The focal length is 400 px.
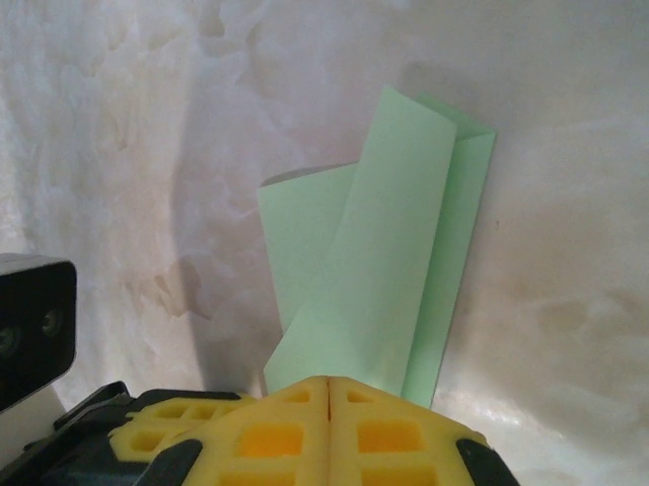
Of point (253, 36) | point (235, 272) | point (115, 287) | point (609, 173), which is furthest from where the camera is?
point (115, 287)

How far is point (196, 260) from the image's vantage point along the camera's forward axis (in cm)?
16.9

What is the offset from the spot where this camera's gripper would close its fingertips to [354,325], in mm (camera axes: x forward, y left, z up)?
(24, -8, 12)

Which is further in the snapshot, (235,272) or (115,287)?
(115,287)

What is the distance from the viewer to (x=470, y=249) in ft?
0.307

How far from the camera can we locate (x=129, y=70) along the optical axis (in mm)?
178

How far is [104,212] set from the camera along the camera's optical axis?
8.67 inches

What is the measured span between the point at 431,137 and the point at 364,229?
3.0 centimetres

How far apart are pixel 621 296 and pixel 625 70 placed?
1.64 inches

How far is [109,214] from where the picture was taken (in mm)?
218

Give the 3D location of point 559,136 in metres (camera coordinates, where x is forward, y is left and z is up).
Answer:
(0.078, -0.046, 0.022)

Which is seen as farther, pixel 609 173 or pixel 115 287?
pixel 115 287

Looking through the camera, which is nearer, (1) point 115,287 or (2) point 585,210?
(2) point 585,210

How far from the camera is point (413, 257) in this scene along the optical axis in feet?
0.329

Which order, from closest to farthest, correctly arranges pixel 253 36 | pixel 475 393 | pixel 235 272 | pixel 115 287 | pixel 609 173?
pixel 609 173, pixel 475 393, pixel 253 36, pixel 235 272, pixel 115 287

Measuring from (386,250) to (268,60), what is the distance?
7.1cm

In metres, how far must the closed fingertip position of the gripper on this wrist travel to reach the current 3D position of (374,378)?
0.028

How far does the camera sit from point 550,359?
87 millimetres

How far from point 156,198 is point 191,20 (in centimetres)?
7.7

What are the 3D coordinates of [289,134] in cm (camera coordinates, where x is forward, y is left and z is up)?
(12.4, 1.1, 3.5)

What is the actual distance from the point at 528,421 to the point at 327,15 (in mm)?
115

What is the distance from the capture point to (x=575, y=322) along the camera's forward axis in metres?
0.082

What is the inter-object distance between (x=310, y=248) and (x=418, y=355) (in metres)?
0.045

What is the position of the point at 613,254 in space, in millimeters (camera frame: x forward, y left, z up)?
(76, -56, -1)

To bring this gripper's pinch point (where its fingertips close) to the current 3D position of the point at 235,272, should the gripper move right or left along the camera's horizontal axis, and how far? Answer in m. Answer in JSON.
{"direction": "left", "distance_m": 0.035}

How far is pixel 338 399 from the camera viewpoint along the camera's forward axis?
7.8 centimetres

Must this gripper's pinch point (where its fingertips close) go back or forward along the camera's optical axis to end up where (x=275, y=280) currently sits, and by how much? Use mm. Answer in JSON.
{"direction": "forward", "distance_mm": 46}
